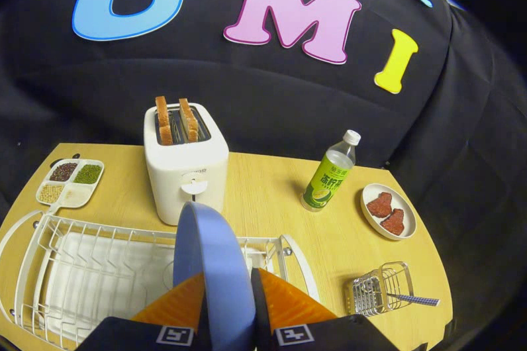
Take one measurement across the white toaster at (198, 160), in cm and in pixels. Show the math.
True span ≈ 11.4 cm
Endpoints: (147, 168), (227, 157)
Apparent span = √((227 - 147)² + (168 - 157)²) = 81 px
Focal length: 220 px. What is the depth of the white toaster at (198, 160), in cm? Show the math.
Depth = focal length · true span / apparent span = 220 · 11.4 / 81 = 31.0 cm
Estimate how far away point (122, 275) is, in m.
0.277
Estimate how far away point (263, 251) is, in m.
0.349
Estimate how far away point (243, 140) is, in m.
0.638
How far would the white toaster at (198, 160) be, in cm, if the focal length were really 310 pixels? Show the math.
Depth = focal length · true span / apparent span = 310 · 11.4 / 81 = 43.6 cm
